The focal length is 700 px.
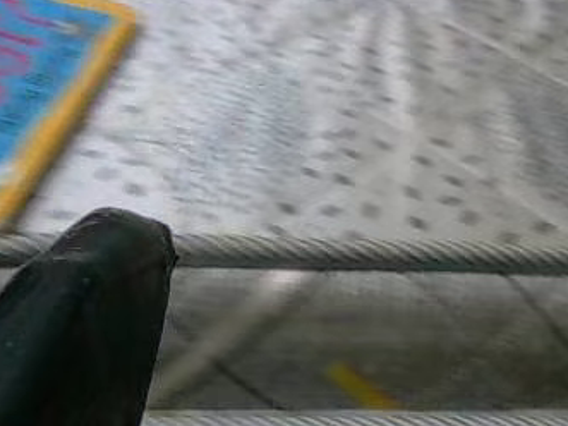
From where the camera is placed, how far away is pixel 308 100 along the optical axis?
1.099 ft

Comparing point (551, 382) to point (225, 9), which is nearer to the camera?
point (551, 382)

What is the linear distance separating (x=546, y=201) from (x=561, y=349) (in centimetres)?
6.4

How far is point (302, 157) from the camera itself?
30.5 cm

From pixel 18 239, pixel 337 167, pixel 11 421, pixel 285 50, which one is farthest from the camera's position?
pixel 285 50

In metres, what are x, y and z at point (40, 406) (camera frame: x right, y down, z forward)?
(-0.021, 0.017, 0.064)

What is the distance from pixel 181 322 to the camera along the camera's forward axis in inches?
10.24

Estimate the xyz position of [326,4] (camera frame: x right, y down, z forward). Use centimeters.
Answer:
(2.5, -12.1, 40.4)

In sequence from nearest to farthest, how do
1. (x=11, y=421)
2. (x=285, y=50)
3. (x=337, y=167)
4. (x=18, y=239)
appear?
(x=11, y=421)
(x=18, y=239)
(x=337, y=167)
(x=285, y=50)

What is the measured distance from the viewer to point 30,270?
76 mm

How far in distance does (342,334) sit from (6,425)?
0.211 meters

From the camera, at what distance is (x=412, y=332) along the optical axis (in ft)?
0.868

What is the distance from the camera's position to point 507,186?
0.979ft

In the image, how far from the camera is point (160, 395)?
0.888ft

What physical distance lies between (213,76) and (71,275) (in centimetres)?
28.0

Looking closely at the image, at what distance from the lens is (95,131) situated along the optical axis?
311 millimetres

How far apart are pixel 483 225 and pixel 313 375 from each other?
9.0 centimetres

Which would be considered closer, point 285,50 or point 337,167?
point 337,167

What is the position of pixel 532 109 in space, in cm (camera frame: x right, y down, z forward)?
(12.5, -5.2, 34.1)

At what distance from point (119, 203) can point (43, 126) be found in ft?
0.175

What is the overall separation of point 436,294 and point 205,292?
0.086 meters

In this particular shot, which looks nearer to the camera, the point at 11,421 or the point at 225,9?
the point at 11,421

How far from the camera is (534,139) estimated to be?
32.3 centimetres
